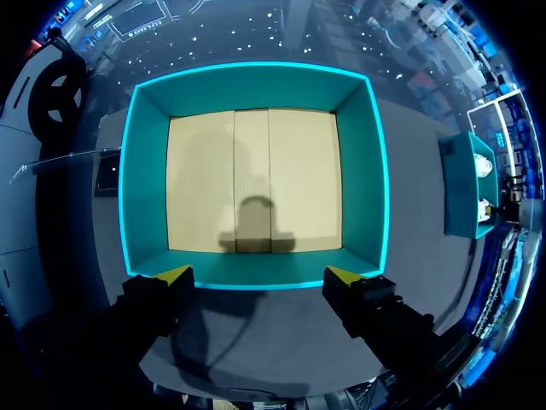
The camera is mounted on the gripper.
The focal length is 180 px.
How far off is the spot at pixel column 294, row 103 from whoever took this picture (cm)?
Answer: 30.9 centimetres
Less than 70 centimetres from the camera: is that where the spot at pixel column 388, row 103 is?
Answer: yes
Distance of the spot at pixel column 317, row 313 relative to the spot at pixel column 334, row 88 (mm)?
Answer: 452 millimetres
